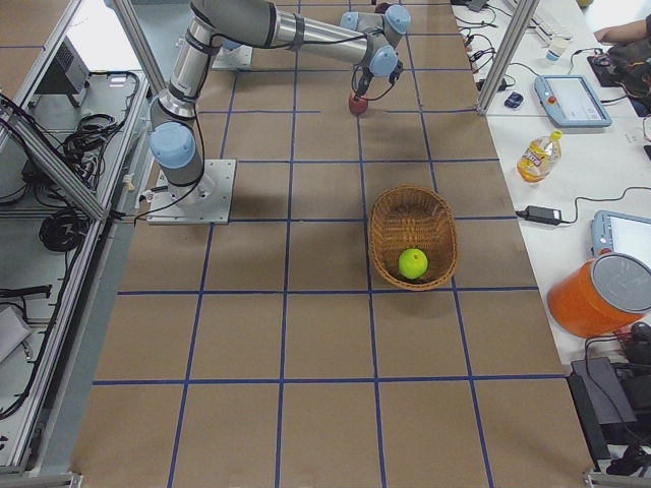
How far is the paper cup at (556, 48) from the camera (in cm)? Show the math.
Actual size ≈ 10.2 cm
Opposite edges: (550, 59), (561, 37)
Size in pixels = √((561 − 550)² + (59 − 37)²) = 25 px
Focal length ≈ 380 px
Depth = focal length × actual size / size in pixels = 380 × 10.2 / 25 = 155.0 cm
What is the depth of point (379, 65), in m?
0.980
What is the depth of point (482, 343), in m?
0.986
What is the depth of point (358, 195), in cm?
122.5
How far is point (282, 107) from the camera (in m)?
1.438
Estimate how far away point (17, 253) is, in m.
1.864
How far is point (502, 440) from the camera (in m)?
0.874
